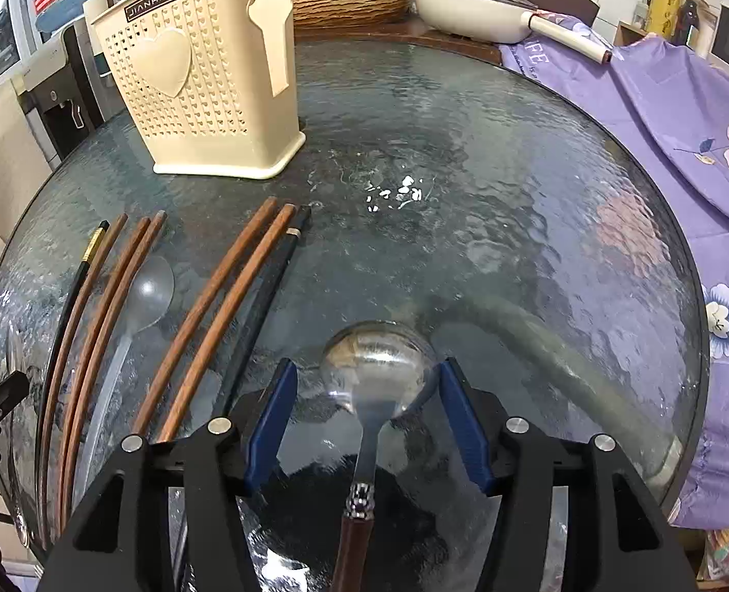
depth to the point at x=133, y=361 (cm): 13.0
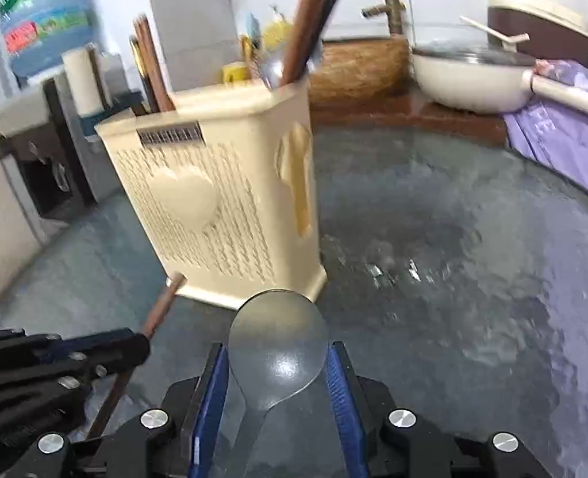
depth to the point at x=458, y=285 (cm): 25.8
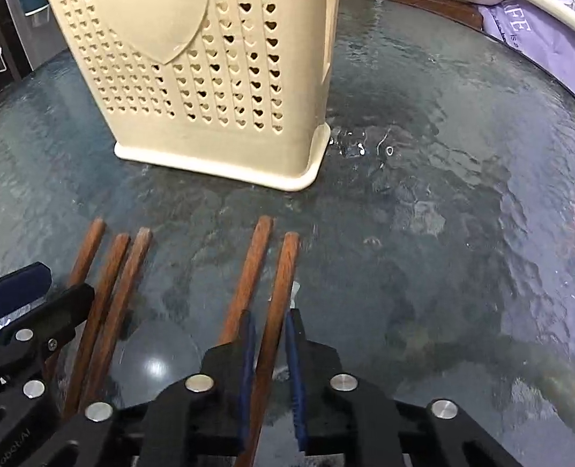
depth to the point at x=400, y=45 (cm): 29.7
